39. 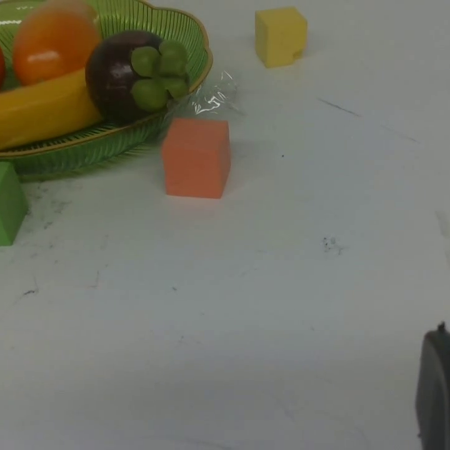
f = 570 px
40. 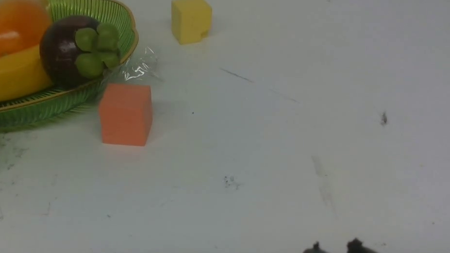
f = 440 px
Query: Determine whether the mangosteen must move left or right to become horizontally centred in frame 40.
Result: right
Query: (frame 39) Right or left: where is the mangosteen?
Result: left
